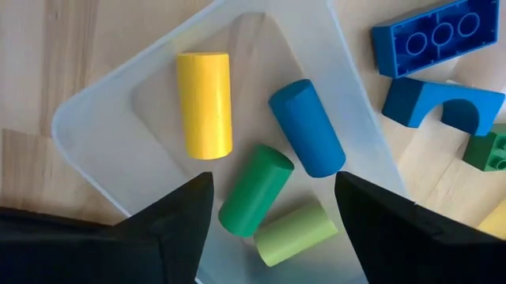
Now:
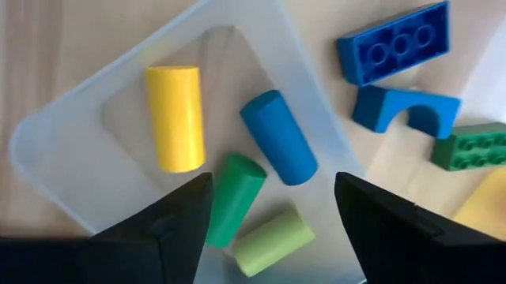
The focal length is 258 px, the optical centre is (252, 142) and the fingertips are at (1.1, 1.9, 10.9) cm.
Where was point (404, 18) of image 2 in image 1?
[447, 5]
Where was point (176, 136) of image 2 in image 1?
[204, 124]
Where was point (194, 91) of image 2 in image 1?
[223, 78]
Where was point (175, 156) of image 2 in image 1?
[202, 143]
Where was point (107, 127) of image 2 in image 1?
[137, 113]
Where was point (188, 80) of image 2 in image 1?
[218, 67]
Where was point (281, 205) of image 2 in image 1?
[306, 197]
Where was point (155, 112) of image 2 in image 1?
[185, 98]
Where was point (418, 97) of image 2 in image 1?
[457, 90]
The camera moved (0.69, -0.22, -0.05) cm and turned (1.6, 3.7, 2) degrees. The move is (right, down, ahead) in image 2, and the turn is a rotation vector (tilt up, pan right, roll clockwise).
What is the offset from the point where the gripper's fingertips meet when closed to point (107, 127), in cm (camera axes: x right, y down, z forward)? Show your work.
Same point in image 1: (137, 113)
Lens distortion: small
With the camera's turn undone = (137, 113) rotated by (-1.6, -3.7, -2) degrees = (116, 124)
Shift in x = 116 - 107 = 9 px, too small to triangulate
Depth ≈ 16.7 cm
Right of the camera = (x - centre x) * depth / focal length = (107 - 252) * 16.7 / 258 = -9.4 cm
Down from the camera = (y - centre y) * depth / focal length = (127 - 142) * 16.7 / 258 = -1.0 cm
From the fingertips = (right, down, depth) - fingertips = (-9.4, -1.0, 16.7) - (1.1, 1.9, 10.9) = (-10.5, -2.9, 5.8) cm
Between the fingers? no
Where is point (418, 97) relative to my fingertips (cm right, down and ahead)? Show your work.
Same point in image 1: (457, 90)
Lens distortion: small, but the point shifts too little to triangulate reliably
Depth ≈ 16.6 cm
Right of the camera = (x - centre x) * depth / focal length = (418 - 252) * 16.6 / 258 = 10.7 cm
Down from the camera = (y - centre y) * depth / focal length = (97 - 142) * 16.6 / 258 = -2.9 cm
From the fingertips = (right, down, depth) - fingertips = (10.7, -2.9, 16.6) - (1.1, 1.9, 10.9) = (9.6, -4.8, 5.7) cm
Between the fingers? no
